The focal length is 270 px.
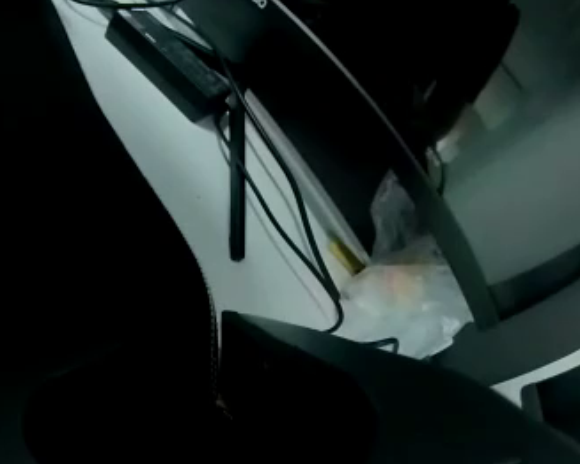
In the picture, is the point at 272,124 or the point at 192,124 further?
the point at 272,124

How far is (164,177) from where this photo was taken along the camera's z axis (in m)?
0.16

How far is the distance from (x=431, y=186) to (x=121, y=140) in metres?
0.21

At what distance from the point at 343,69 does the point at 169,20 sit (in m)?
0.26

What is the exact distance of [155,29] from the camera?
0.18 meters

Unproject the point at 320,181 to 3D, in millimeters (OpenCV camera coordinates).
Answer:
(35, -57, 312)

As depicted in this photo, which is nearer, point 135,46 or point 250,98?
point 135,46

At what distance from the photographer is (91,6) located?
0.15 meters

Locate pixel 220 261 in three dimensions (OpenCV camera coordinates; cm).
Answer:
(-4.3, 2.0, 17.0)

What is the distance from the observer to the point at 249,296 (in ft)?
0.58

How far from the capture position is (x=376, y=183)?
276 millimetres

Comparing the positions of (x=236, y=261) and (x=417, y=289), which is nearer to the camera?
(x=236, y=261)

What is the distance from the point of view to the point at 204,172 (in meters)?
0.19

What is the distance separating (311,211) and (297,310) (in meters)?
0.12

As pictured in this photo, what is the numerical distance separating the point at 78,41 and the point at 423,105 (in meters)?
0.27

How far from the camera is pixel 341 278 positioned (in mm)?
279

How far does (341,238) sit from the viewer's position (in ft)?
1.03

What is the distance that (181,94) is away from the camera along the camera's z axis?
19.5 centimetres

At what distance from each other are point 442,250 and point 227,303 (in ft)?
0.48

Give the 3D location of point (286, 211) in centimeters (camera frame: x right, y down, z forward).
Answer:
(-0.3, -1.9, 25.2)

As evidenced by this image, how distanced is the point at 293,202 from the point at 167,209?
141mm
